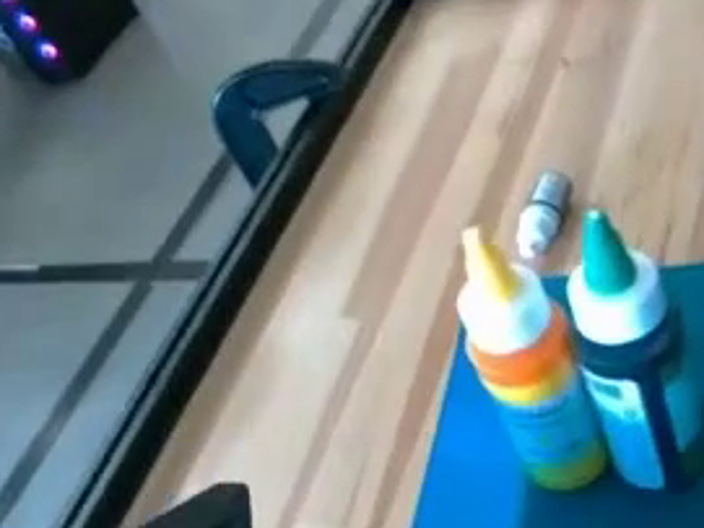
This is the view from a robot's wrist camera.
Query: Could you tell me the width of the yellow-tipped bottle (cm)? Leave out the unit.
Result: 3.0
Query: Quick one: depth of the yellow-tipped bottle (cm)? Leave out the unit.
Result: 26.4
